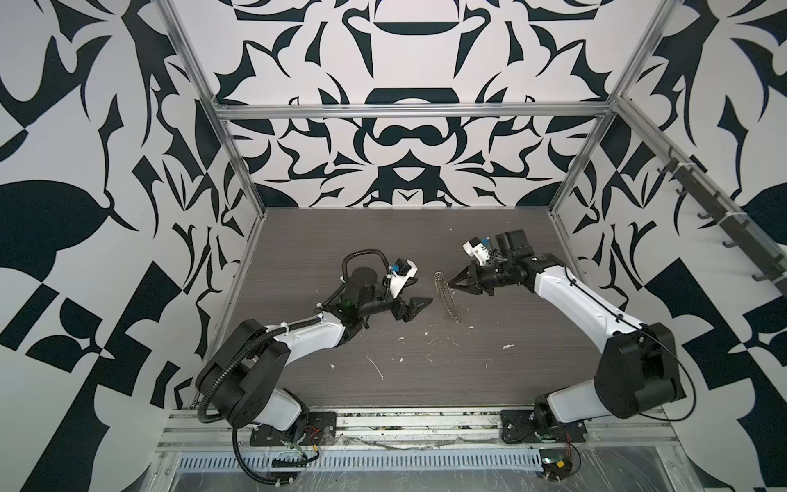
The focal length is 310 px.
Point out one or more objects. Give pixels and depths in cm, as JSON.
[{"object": "white slotted cable duct", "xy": [487, 458], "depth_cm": 72.2}]
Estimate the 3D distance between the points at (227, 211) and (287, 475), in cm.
78.7
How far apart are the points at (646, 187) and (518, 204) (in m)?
0.473
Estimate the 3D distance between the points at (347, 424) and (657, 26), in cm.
124.6
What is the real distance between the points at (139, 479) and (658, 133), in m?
1.464
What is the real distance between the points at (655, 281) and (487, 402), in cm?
54.6
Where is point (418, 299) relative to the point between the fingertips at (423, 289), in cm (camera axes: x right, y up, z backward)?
-1.9, -1.2, 6.7
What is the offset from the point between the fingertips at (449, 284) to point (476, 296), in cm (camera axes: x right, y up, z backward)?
6.3, -2.5, 3.7
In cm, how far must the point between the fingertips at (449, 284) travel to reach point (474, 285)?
10.3
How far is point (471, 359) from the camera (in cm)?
86.6
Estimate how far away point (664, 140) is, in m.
0.758
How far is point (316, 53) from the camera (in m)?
0.830
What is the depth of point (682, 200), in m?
0.726
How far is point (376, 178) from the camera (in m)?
1.165
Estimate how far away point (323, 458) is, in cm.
71.7
